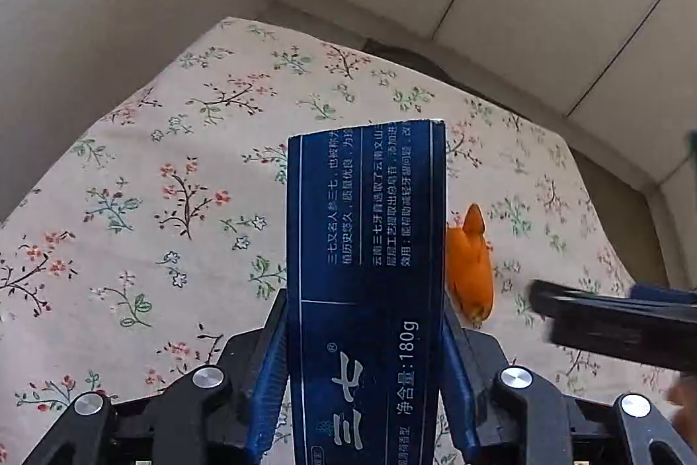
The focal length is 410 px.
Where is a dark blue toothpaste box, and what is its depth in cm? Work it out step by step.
Pixel: (366, 191)
Edges: (289, 310), (441, 310)
Size in pixels = 441 - 289 = 152 px
Physical size ≈ 3.9 cm
Distance = focal length · physical size / size in pixels = 410 · 3.9 / 152 = 10.5 cm
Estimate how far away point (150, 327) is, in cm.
19.5
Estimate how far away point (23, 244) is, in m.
0.184
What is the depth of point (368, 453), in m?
0.097
